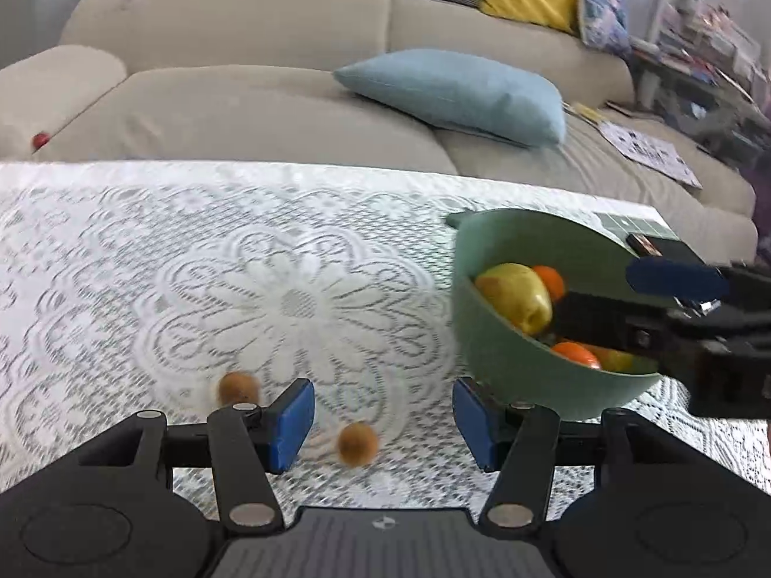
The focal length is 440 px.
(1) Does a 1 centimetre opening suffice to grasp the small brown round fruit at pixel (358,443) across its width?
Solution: No.
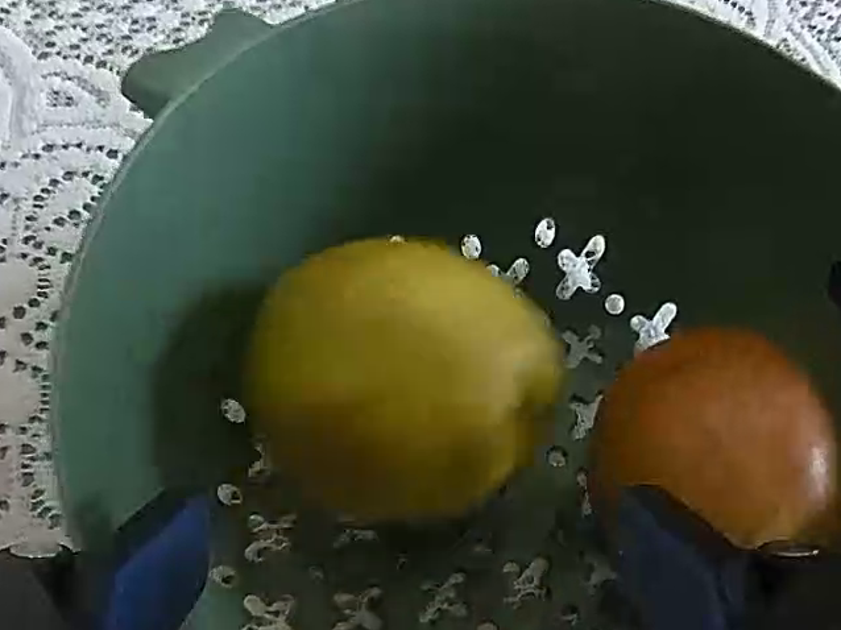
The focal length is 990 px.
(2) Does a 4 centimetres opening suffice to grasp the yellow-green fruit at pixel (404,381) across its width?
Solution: No.
